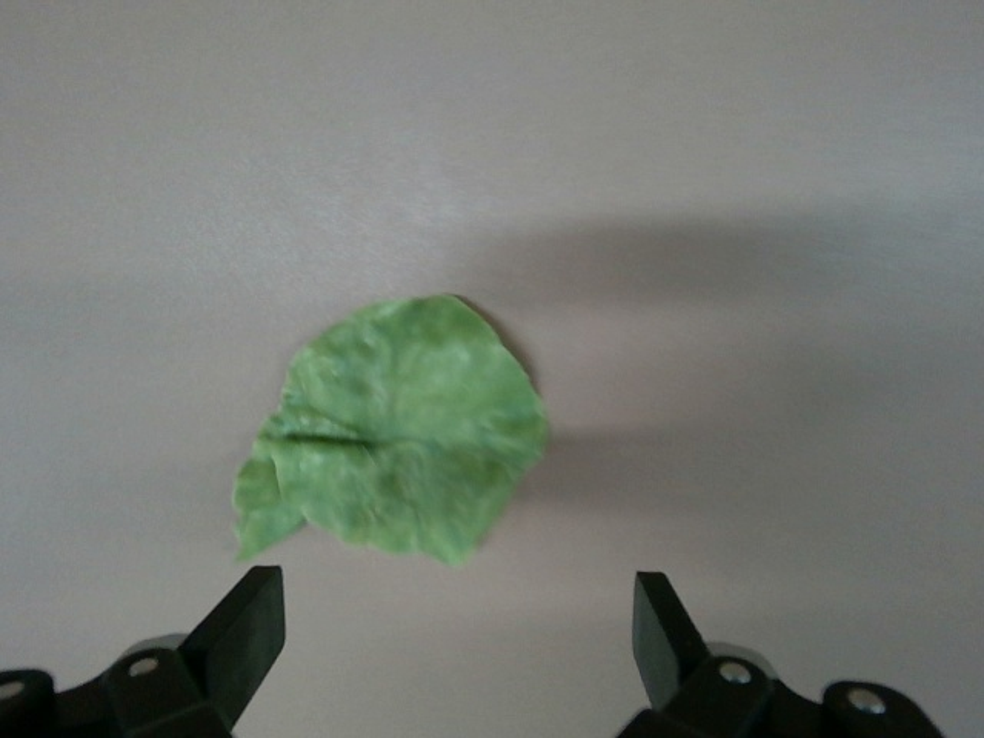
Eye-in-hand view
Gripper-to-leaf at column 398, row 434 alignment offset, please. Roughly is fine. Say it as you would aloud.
left: three centimetres, then up: three centimetres

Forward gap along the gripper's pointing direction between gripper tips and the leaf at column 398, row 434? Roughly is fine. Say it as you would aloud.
ten centimetres

